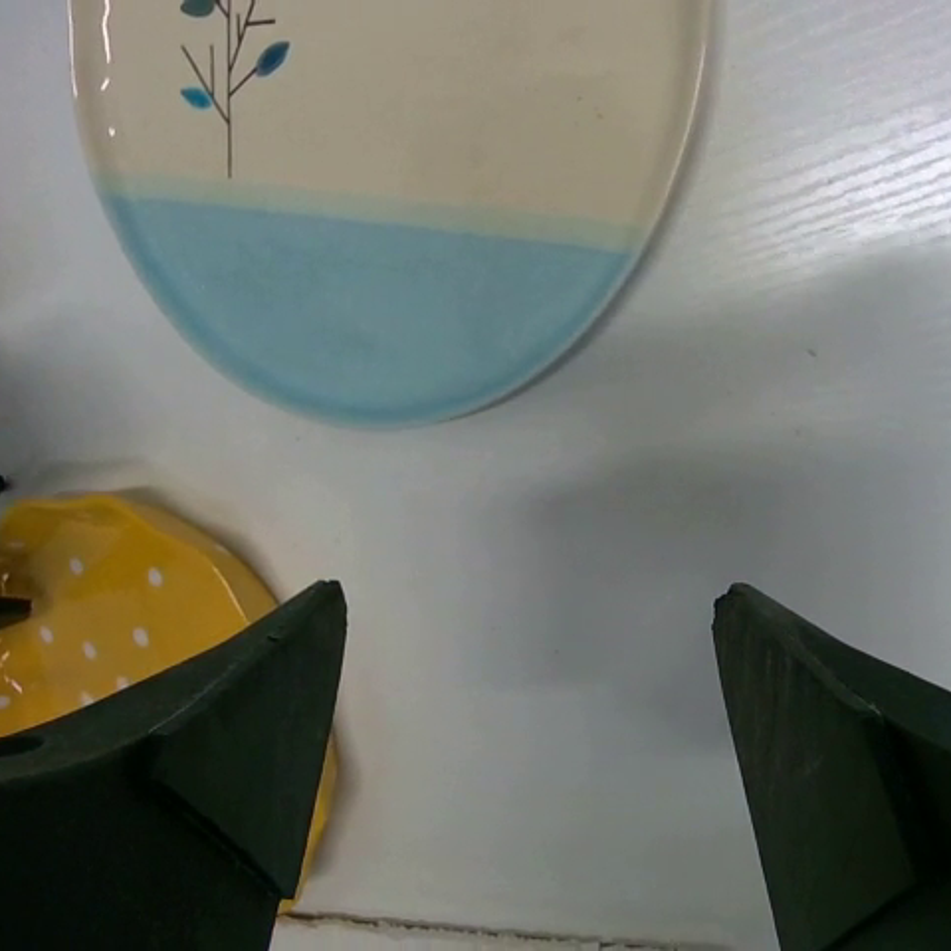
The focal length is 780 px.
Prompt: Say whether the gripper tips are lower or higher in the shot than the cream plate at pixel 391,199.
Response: lower

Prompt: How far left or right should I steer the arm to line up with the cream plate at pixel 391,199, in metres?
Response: left: 0.041 m

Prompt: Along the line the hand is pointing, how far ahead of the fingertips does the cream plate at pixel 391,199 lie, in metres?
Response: 0.132 m

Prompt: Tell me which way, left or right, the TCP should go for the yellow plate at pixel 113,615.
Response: left

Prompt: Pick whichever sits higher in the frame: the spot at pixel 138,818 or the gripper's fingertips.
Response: the gripper's fingertips

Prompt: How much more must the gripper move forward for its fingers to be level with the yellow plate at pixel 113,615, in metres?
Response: 0.090 m

